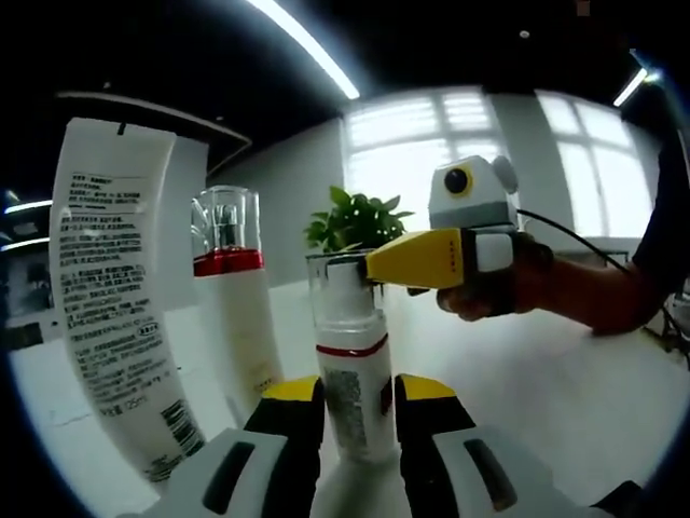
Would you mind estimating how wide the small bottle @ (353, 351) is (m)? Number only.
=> 0.031
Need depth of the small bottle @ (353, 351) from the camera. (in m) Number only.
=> 0.088
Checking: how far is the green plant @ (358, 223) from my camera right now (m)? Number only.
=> 0.715
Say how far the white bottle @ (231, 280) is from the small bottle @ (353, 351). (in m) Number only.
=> 0.071
